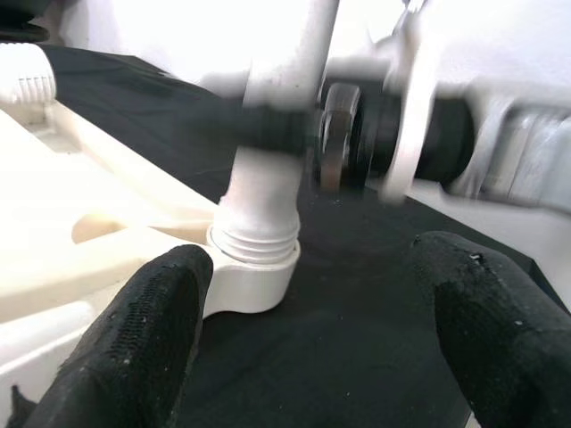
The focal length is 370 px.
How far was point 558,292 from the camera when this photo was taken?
37.8 centimetres

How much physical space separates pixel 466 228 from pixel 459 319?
0.378m

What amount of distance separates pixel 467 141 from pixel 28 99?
336 millimetres

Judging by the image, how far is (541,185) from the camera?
14.4 centimetres

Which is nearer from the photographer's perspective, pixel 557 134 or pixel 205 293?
pixel 205 293

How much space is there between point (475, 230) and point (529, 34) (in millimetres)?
204

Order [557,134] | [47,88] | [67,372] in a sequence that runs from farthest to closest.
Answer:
[47,88]
[557,134]
[67,372]

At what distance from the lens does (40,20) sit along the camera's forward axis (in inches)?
36.84

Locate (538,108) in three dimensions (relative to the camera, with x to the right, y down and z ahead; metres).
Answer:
(0.097, -0.041, 0.141)

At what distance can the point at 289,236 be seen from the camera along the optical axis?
20.6 centimetres

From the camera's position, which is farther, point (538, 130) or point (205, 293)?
point (538, 130)

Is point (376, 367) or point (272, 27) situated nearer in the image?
point (272, 27)

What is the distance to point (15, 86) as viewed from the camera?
29.4 centimetres

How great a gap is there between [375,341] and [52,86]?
33.1 centimetres

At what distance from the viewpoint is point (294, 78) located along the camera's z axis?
0.155 metres

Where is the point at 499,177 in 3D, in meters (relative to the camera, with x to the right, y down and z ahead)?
(0.086, -0.015, 0.149)

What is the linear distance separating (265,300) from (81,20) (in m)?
0.942

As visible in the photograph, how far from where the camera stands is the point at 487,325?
0.218ft

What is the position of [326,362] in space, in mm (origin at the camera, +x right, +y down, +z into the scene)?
(21, 84, 207)

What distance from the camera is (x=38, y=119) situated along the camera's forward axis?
315 mm

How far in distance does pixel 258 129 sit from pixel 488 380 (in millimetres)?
126

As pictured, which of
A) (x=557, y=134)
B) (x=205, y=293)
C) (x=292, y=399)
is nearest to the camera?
(x=205, y=293)

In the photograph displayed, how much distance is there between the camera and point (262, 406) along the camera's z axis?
0.177 metres
